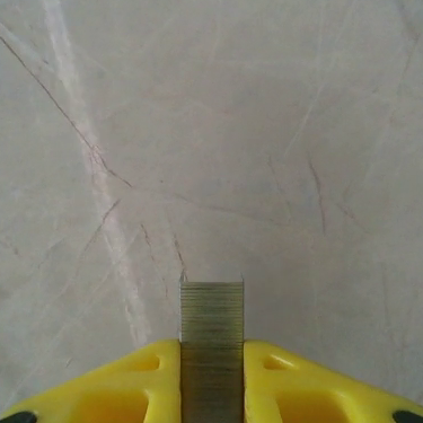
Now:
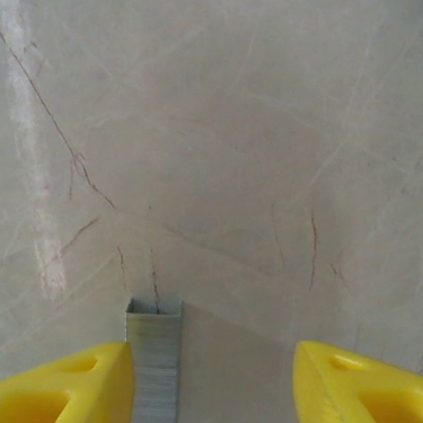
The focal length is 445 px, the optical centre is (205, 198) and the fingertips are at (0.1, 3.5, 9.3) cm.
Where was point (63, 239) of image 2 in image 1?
[94, 224]
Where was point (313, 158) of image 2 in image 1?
[297, 106]
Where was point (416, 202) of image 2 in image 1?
[408, 128]
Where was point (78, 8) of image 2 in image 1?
[75, 24]
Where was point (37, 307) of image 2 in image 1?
[82, 291]
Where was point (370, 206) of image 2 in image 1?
[363, 141]
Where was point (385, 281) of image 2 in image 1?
[397, 213]
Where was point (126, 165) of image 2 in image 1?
[135, 147]
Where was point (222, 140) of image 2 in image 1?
[212, 107]
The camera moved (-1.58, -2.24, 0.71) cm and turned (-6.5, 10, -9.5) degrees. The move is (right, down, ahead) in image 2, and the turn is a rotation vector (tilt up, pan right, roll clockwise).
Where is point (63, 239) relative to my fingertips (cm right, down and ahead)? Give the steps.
Same point in image 1: (94, 224)
Lens distortion: small
Without the rotation = (94, 224) rotated by (6.5, -10, 9.5) degrees = (8, 147)
Disparity in y = 147 − 239 = -92 px
Pixels from centre = 147 − 198 = -51 px
Depth = (focal length × move down − pixels from centre × move ahead) / disparity = (445 × (-2.24) − (-51) × 0.71) / (-92) = (-996.8 − (-36.21)) / (-92) = -960.59 / (-92) = 10.4 cm
Right of the camera = (x − centre x) × depth / focal length = (63 − 205) × 10.4 / 445 = -3.3 cm
Down from the camera = (y − centre y) × depth / focal length = (239 − 198) × 10.4 / 445 = 1.0 cm
Offset = (right, down, depth) − fingertips = (-3.3, 1.0, 10.4) − (0.1, 3.5, 9.3) = (-3.4, -2.5, 1.1) cm
Between the fingers? no
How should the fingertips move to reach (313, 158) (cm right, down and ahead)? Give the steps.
Same point in image 1: (297, 106)
Lens distortion: small
Without the rotation = (297, 106) rotated by (6.5, -10, 9.5) degrees = (238, 65)
Disparity in y = 65 − 158 = -93 px
Pixels from centre = 65 − 198 = -133 px
Depth = (focal length × move down − pixels from centre × move ahead) / disparity = (445 × (-2.24) − (-133) × 0.71) / (-93) = (-996.8 − (-94.43)) / (-93) = -902.37 / (-93) = 9.7 cm
Right of the camera = (x − centre x) × depth / focal length = (313 − 205) × 9.7 / 445 = 2.4 cm
Down from the camera = (y − centre y) × depth / focal length = (158 − 198) × 9.7 / 445 = -0.9 cm
Offset = (right, down, depth) − fingertips = (2.4, -0.9, 9.7) − (0.1, 3.5, 9.3) = (2.3, -4.4, 0.4) cm
Between the fingers? no
